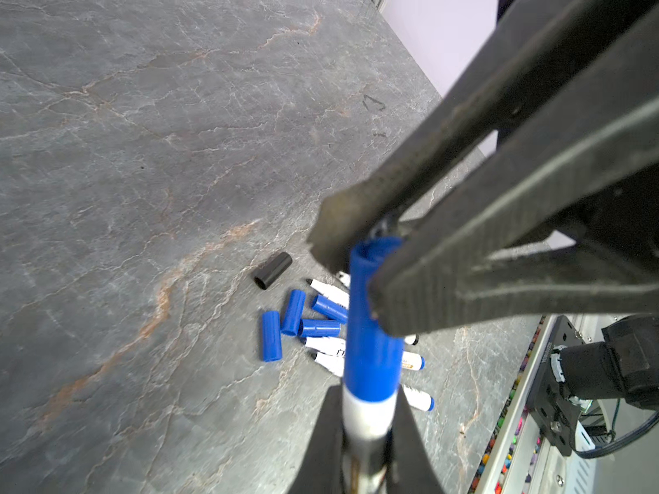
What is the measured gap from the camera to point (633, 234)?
0.05 metres

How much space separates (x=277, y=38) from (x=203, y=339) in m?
0.38

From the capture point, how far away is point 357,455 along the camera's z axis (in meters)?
0.07

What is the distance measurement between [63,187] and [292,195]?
16.9 centimetres

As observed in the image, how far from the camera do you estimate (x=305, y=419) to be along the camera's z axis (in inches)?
8.44

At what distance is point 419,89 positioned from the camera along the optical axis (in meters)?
0.53

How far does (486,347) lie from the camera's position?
0.32 metres

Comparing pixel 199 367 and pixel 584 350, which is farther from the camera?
pixel 584 350

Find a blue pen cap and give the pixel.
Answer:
(370,334)

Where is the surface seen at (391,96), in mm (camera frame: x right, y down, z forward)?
(109, -244, 472)

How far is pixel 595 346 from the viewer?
0.32 metres

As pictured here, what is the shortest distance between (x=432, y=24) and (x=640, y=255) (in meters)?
0.70

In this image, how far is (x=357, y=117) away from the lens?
1.325ft

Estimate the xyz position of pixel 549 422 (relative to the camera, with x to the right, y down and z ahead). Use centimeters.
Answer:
(26.1, 19.5, 30.7)

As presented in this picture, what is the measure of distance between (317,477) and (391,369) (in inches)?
0.92

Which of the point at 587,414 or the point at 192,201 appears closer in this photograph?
the point at 192,201

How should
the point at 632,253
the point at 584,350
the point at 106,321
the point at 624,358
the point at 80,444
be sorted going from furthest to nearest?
the point at 584,350
the point at 624,358
the point at 106,321
the point at 80,444
the point at 632,253

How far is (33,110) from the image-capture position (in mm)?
228
